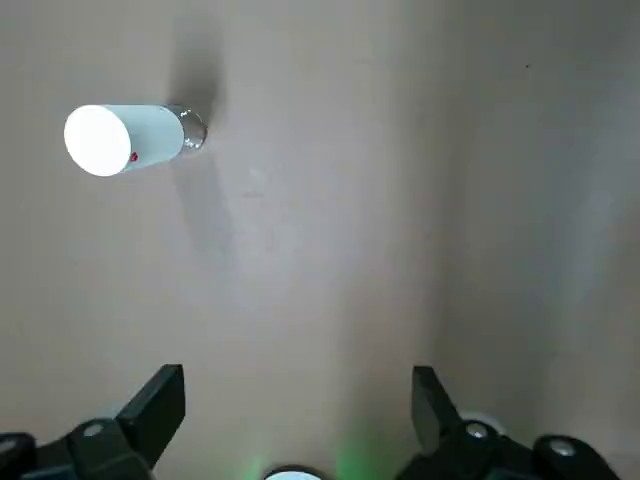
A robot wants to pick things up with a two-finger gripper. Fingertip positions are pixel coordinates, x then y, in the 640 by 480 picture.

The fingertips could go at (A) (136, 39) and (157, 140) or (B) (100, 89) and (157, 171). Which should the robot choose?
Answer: B

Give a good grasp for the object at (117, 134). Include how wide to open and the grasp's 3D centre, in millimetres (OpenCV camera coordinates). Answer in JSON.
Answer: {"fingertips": [[106, 94], [128, 181]], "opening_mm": 78, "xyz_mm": [-189, -99, 358]}

